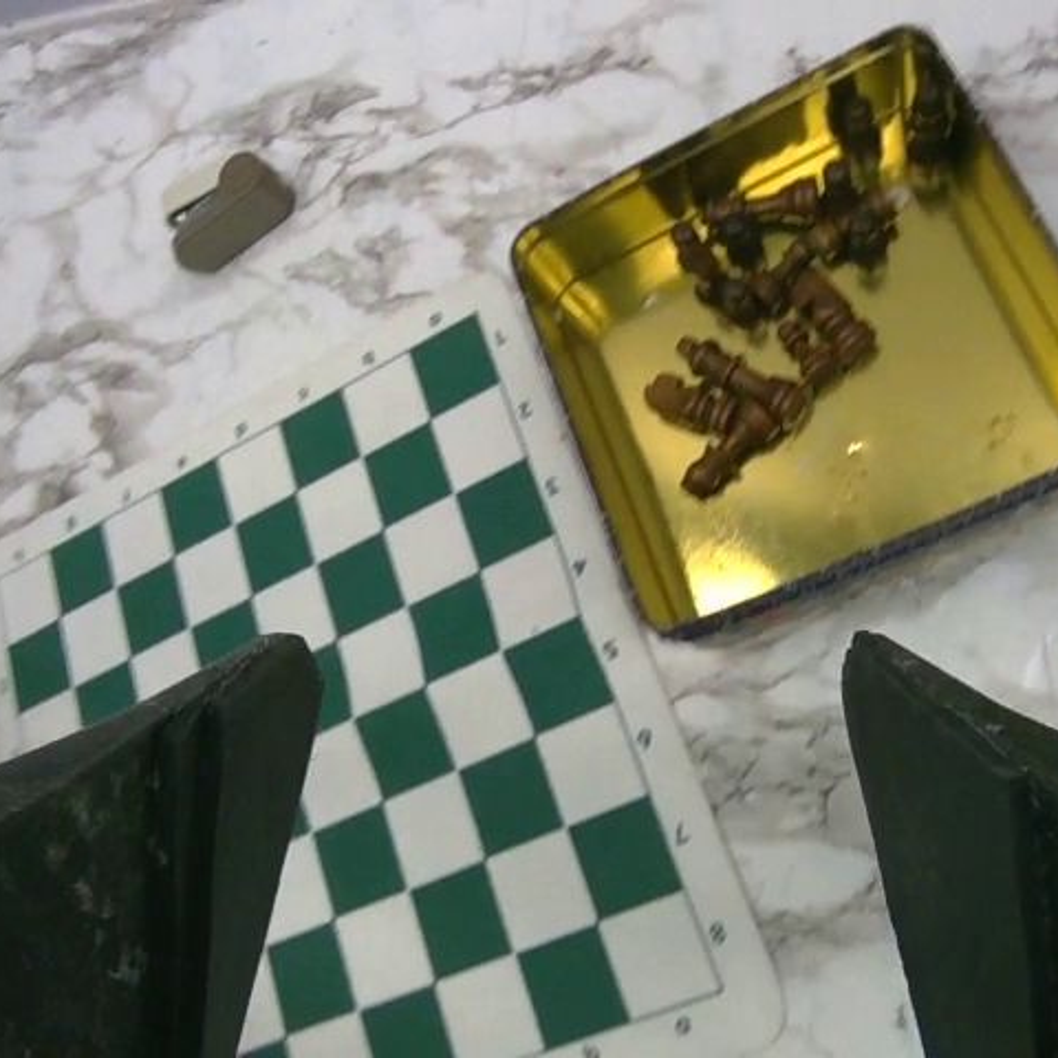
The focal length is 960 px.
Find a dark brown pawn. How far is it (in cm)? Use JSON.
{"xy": [717, 364], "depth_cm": 37.1}
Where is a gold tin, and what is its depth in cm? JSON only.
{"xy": [990, 408], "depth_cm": 34.7}
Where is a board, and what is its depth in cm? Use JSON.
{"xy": [516, 915], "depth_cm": 37.2}
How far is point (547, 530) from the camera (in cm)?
39.8
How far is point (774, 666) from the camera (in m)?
0.36
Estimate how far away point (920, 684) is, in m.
0.12
